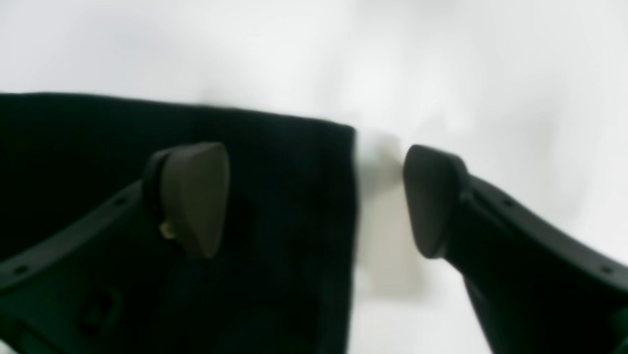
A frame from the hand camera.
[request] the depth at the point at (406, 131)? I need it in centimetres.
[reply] ~13.9 cm
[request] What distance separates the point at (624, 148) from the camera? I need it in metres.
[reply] ~0.136 m
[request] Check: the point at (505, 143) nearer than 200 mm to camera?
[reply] yes
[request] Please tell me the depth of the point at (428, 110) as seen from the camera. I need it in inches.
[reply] ~5.5 in
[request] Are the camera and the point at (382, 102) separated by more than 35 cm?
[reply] no
